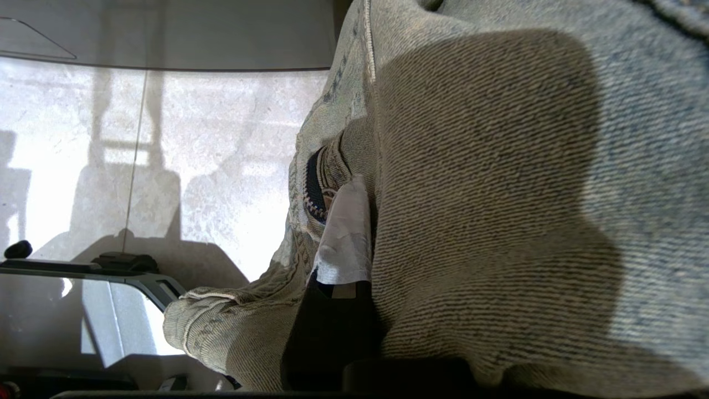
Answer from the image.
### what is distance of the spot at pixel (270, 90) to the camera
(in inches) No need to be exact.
about 25 in

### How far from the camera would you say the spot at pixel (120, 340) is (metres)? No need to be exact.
about 0.36 m

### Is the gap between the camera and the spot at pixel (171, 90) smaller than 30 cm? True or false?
false

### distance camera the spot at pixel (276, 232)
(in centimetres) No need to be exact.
about 62 cm

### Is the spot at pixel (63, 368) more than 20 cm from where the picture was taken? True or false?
true

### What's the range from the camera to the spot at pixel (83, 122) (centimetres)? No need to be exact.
about 62 cm

